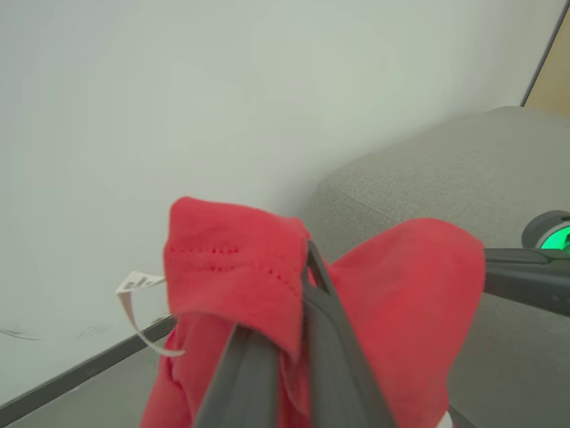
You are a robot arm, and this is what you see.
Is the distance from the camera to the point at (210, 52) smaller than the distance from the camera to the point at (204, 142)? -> Yes.
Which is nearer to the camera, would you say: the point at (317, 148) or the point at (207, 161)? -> The point at (207, 161).
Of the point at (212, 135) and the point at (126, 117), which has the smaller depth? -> The point at (126, 117).
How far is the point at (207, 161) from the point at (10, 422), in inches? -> 20.4 inches.
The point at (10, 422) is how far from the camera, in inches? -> 18.9 inches.
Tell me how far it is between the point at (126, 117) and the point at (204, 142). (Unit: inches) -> 4.6 inches.
